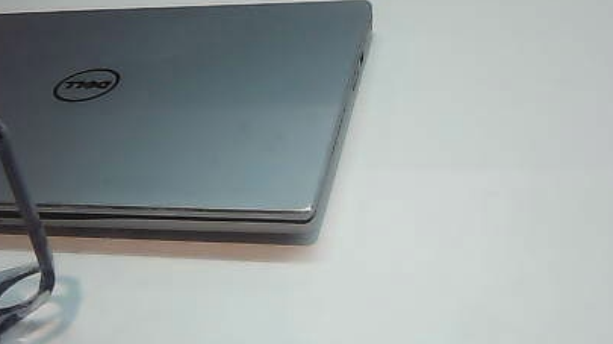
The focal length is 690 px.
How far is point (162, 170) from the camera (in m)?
0.339
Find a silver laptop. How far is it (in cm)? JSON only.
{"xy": [167, 120], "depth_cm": 37.7}
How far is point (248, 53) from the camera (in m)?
0.429
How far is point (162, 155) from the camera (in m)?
0.350
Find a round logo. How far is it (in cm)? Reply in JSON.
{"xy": [87, 85], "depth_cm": 42.0}
